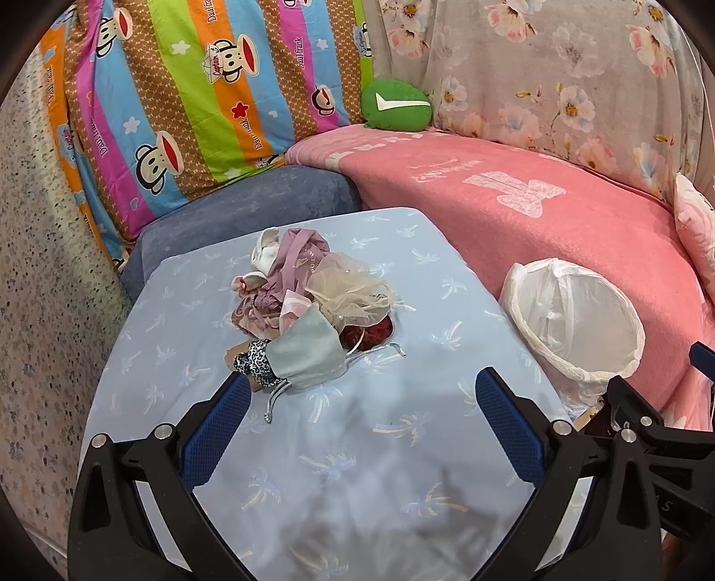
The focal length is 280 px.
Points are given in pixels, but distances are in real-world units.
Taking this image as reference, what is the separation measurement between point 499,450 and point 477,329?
15.9 cm

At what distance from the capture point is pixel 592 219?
45.4 cm

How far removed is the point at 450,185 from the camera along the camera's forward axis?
58.2 centimetres

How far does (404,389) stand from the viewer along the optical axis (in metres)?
0.282

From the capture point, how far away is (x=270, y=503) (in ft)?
0.632

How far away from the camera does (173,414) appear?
0.265 meters

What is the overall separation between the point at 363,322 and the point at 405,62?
4.506 feet

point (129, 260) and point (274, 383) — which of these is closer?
point (274, 383)

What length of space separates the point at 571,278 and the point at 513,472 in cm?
36.4

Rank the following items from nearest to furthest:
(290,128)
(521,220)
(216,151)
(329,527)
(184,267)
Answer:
(329,527), (521,220), (184,267), (216,151), (290,128)

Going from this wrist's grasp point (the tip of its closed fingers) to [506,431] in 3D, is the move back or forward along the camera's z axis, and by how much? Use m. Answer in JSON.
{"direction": "back", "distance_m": 0.051}

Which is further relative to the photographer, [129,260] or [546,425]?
[129,260]

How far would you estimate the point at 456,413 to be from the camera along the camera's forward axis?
0.253m

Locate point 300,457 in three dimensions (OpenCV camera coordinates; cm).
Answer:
(-6.2, 16.3, 23.1)

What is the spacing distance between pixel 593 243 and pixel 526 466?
0.535m

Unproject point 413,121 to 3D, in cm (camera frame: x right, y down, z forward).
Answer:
(24.2, -83.0, 113.5)

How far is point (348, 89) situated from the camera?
1047 mm

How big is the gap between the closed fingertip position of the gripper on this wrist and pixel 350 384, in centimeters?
17.5

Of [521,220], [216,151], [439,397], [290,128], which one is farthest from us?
[290,128]

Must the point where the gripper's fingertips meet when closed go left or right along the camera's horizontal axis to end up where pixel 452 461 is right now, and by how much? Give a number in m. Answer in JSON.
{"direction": "right", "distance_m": 0.084}

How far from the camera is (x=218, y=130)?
30.40 inches

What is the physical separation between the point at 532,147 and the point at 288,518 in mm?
1307

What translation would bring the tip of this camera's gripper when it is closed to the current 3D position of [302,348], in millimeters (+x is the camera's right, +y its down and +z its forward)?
(-62, 23, 141)

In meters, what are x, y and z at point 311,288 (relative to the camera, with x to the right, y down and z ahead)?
(-0.060, -0.004, 0.311)

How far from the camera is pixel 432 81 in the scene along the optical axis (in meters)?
1.008

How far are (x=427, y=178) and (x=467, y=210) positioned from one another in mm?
152

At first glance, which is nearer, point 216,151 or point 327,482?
point 327,482
